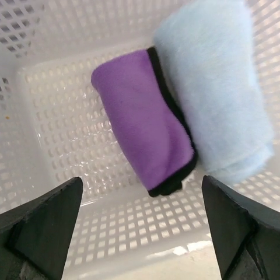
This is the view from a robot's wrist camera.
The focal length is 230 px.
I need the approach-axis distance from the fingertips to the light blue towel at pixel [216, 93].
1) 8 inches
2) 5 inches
2
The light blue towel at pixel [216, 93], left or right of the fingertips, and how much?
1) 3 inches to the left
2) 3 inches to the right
2
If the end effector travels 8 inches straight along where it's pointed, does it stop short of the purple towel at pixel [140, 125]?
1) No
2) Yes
1
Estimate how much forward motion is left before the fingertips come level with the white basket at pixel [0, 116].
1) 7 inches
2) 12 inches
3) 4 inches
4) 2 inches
3
